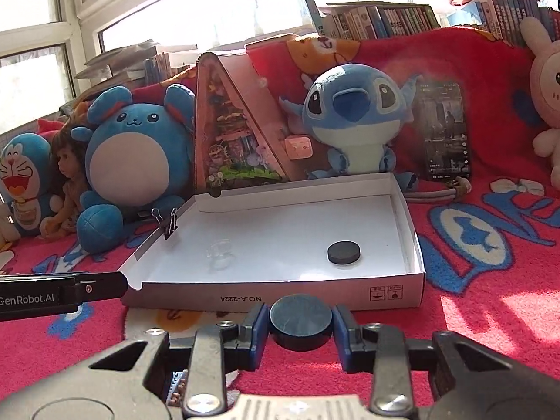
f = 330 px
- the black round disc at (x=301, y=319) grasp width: 0.024 m
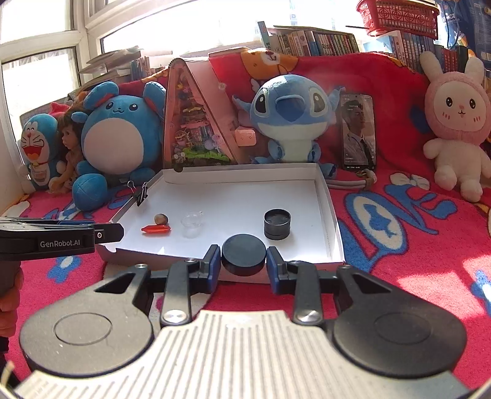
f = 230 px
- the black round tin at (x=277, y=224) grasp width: 0.032 m
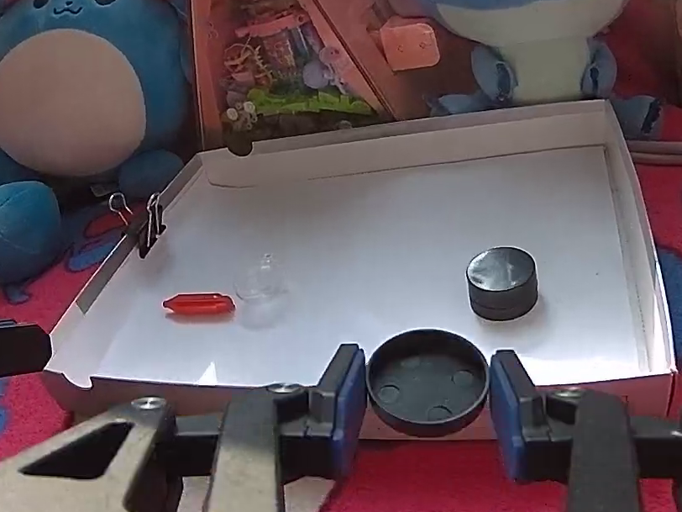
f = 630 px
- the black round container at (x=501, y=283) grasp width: 0.033 m
